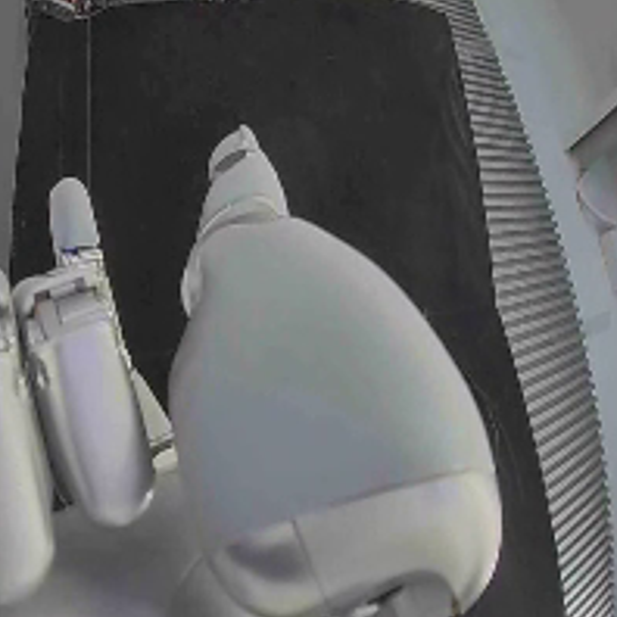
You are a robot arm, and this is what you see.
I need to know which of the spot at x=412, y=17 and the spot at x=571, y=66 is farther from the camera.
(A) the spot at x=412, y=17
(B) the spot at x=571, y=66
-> B
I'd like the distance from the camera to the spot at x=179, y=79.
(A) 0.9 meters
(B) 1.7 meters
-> A
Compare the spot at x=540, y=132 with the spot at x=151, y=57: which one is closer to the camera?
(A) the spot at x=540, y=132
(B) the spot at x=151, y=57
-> B
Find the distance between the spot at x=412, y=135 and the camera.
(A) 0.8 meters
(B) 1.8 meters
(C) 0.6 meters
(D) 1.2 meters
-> D
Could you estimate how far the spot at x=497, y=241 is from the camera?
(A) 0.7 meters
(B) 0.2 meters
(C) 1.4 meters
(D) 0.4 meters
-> C
